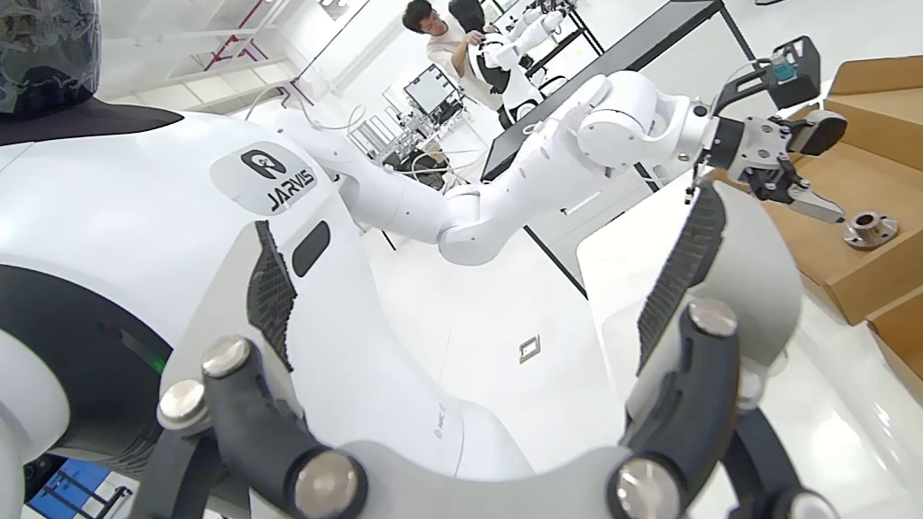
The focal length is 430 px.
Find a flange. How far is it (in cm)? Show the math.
Position in the image: (868, 230)
Endpoints: (844, 239), (896, 221)
Span in pixels = √((896 - 844)² + (239 - 221)²) = 55 px
True span ≈ 5.9 cm
Depth = focal length · true span / span in pixels = 430 · 5.9 / 55 = 46.1 cm
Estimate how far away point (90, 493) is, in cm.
286.7
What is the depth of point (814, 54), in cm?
38.4
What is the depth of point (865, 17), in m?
2.221
